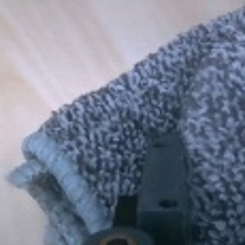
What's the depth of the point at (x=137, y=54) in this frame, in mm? 154
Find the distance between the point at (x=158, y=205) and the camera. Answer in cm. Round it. 7
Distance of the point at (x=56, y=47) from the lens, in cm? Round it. 16
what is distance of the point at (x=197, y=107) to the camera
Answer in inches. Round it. 4
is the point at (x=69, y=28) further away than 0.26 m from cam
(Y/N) N.
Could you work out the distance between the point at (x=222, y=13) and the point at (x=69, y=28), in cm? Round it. 5
